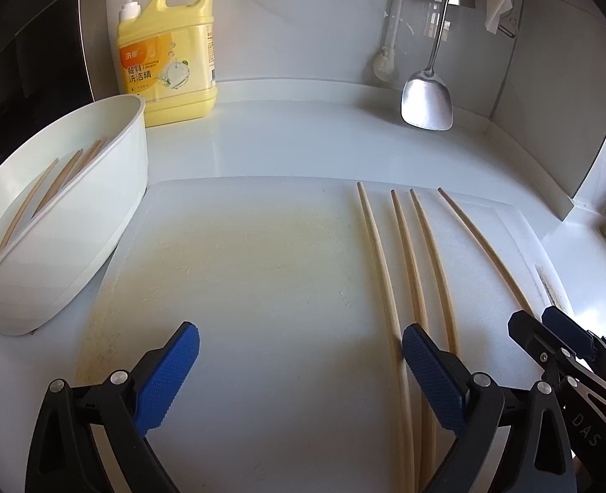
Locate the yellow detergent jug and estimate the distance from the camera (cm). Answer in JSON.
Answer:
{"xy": [168, 54], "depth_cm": 22.5}

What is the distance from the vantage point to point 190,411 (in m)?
0.091

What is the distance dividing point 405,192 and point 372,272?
9.5 cm

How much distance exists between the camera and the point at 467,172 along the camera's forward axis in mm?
272

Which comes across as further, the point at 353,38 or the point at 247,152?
the point at 353,38

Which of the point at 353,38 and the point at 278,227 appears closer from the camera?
the point at 278,227

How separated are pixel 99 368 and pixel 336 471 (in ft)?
0.433

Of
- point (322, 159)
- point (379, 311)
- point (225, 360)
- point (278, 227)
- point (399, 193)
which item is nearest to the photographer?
point (225, 360)

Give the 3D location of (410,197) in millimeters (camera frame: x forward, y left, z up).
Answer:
(199, -91, 41)

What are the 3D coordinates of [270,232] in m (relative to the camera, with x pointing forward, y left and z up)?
(0.164, 0.021, 0.009)

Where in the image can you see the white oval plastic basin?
(64, 245)

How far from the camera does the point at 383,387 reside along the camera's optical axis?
0.105 m

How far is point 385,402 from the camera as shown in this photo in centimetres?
10.0

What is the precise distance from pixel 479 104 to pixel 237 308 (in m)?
0.575

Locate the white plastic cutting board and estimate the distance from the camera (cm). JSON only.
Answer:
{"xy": [239, 266], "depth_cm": 14.5}

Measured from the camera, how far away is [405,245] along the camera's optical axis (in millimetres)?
160

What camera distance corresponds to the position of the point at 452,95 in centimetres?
36.9

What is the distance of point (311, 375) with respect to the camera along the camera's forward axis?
0.108 meters

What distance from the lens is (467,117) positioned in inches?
15.44

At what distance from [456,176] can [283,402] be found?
295 mm
